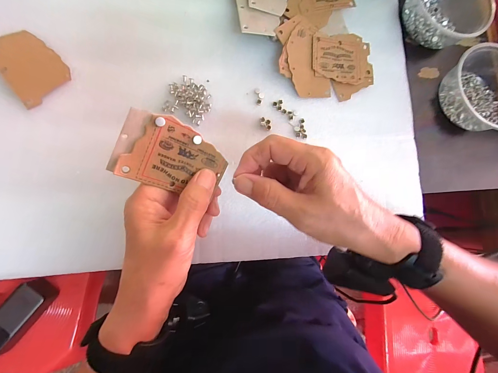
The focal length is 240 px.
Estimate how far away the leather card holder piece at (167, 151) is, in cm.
18.9
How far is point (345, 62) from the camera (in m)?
0.296
